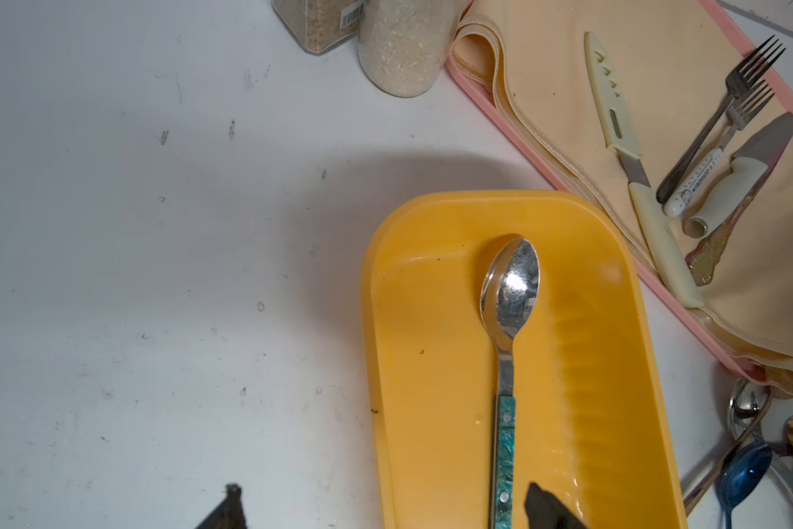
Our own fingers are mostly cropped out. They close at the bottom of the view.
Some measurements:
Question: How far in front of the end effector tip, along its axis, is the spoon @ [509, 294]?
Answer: 0.151 metres

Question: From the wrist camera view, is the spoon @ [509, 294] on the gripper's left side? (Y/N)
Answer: N

